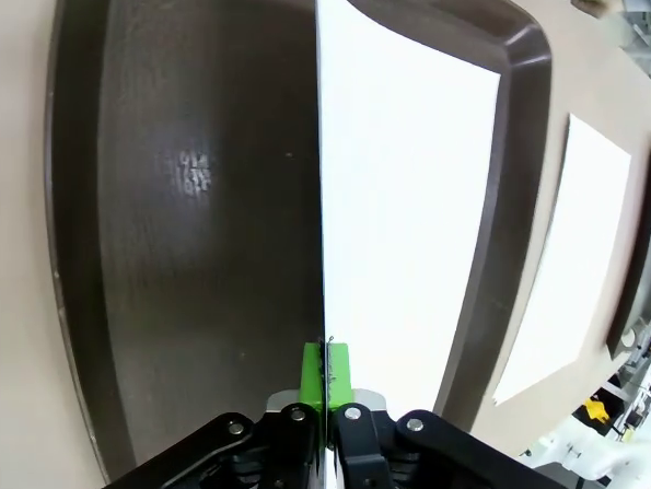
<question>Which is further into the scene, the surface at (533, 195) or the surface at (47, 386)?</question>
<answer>The surface at (533, 195).</answer>
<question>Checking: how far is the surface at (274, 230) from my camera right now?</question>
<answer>193 millimeters.</answer>
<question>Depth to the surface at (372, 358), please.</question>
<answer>252 millimeters.</answer>
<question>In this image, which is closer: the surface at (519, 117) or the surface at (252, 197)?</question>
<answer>The surface at (252, 197).</answer>
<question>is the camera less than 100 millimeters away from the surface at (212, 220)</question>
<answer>Nope.</answer>
